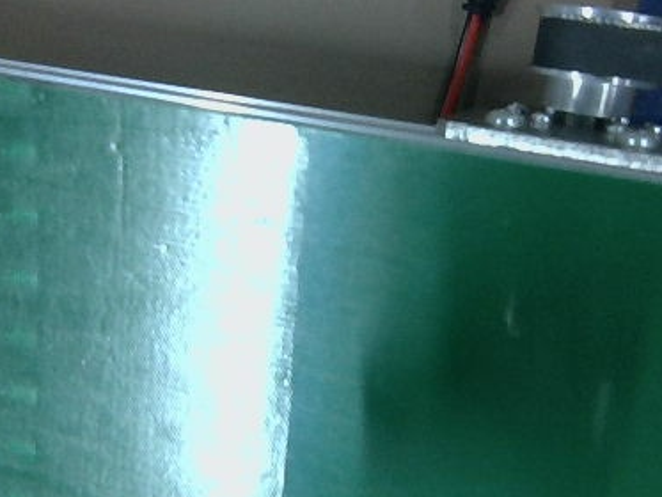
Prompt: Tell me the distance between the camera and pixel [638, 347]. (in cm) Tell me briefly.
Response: 14.9 centimeters from the camera.

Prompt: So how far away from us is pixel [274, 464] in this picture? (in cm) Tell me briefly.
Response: Maybe 18.0 centimeters.

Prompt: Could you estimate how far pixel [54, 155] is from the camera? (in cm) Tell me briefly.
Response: Around 18.3 centimeters.

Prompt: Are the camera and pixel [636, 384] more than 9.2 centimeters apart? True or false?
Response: True

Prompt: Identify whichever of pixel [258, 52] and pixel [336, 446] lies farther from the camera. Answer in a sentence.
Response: Pixel [258, 52] lies farther out.

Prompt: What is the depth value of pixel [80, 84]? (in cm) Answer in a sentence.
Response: It's about 17.7 centimeters away.

